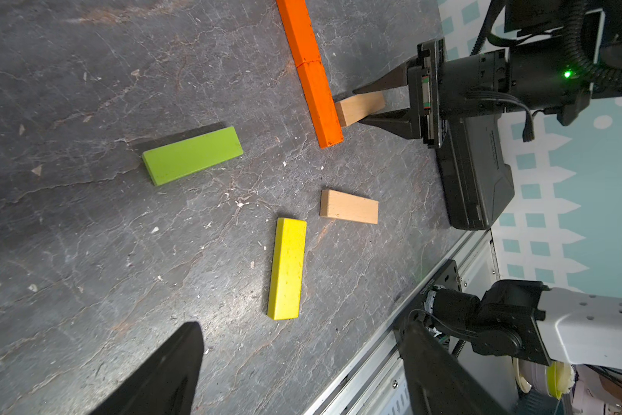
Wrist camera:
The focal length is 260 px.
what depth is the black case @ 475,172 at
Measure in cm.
about 43.2 cm
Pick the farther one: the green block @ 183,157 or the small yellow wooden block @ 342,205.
the small yellow wooden block
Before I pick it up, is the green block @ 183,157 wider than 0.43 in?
yes
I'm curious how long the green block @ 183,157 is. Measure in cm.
about 7.4 cm
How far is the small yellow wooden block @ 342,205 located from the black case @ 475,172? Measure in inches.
about 11.1 in
